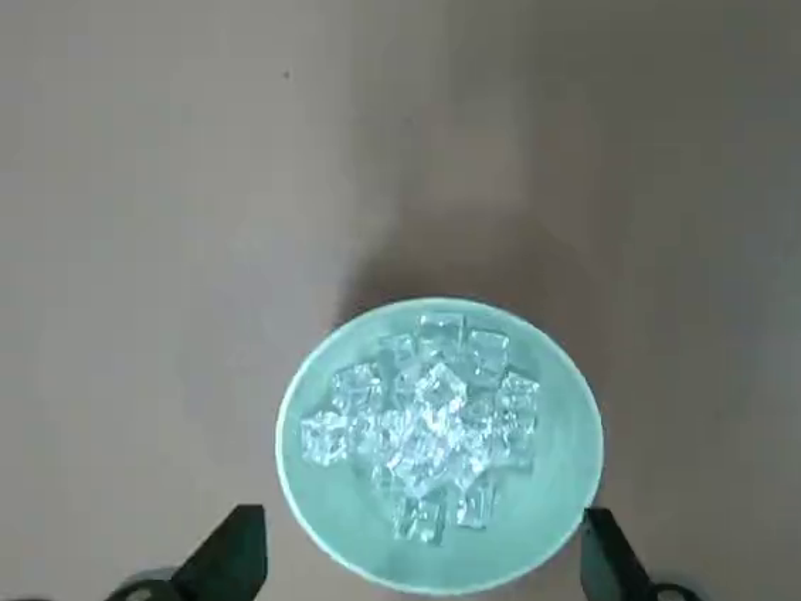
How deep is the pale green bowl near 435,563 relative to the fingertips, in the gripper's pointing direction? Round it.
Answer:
It's 4 inches.
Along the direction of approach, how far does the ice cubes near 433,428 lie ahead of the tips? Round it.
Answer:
I'd say 4 inches.
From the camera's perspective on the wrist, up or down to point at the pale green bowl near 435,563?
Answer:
Move the hand down.
